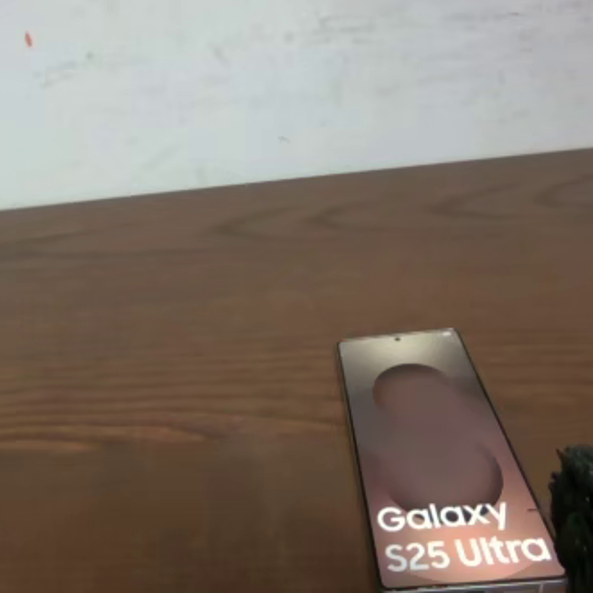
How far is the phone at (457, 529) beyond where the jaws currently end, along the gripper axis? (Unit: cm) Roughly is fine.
approximately 11 centimetres
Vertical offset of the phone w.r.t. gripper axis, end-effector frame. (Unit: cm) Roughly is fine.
14 centimetres down
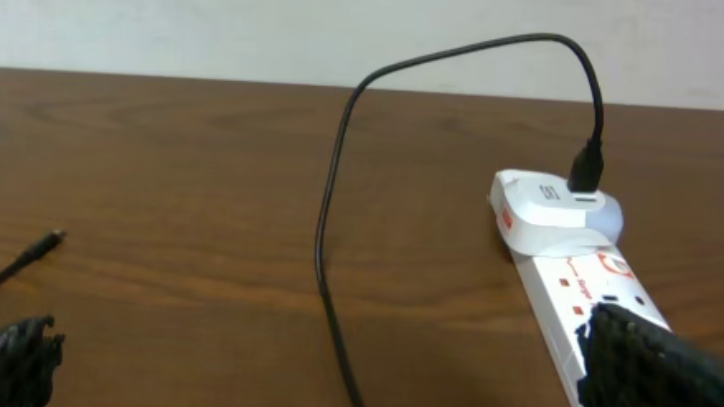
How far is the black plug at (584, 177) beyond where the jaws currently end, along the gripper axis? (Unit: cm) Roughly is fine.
approximately 24 centimetres
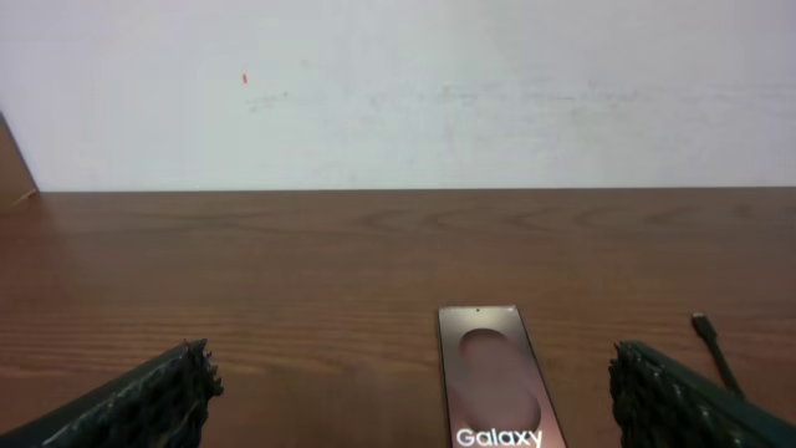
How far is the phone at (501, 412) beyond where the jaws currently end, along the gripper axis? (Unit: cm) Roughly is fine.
approximately 13 centimetres
